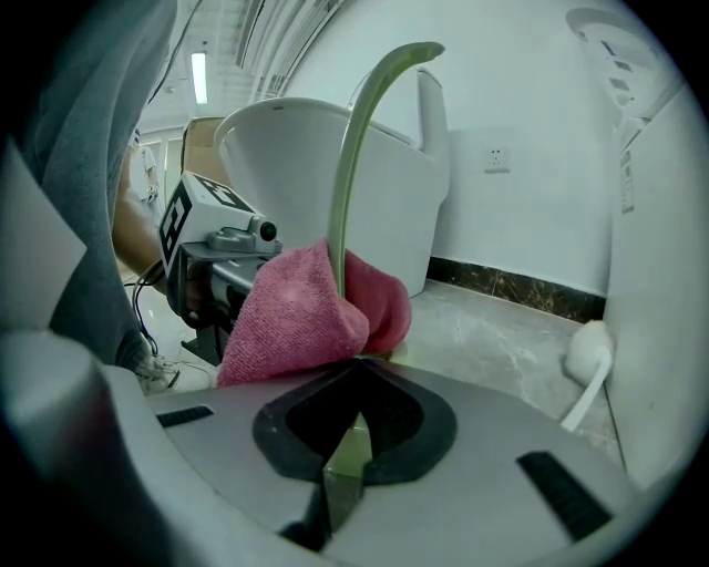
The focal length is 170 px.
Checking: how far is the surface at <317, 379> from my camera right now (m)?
Approximately 0.079 m.

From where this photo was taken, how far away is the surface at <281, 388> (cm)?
I'd say 6.9 cm.

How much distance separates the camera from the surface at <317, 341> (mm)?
It's 75 mm away.

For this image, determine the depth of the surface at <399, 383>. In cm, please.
The camera is 7.4 cm from the surface at <399, 383>.

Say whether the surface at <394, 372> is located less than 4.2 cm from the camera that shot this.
No

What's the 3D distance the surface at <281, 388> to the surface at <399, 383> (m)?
About 0.058 m.

